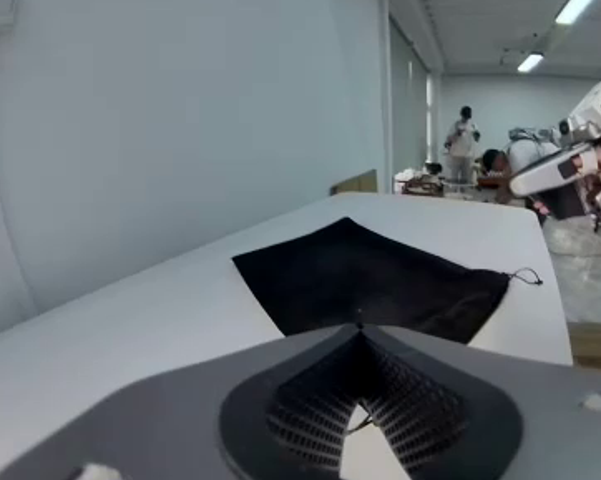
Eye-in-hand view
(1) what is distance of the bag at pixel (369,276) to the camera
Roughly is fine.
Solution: 34 cm
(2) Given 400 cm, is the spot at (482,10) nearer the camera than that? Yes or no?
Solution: Yes
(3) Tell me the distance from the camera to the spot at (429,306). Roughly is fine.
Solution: 26 cm
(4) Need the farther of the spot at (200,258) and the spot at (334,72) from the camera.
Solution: The spot at (334,72)
